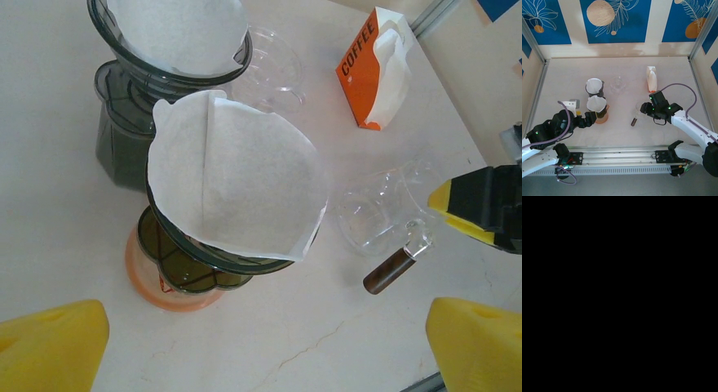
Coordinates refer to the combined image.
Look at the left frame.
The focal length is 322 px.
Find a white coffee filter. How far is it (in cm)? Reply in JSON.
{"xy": [233, 184], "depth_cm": 21.6}
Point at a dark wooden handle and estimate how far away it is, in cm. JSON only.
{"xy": [391, 270], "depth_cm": 32.8}
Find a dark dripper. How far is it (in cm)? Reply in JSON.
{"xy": [204, 260], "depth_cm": 15.2}
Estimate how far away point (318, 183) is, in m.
0.19
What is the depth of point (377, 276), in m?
0.34
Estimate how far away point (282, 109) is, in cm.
47.0
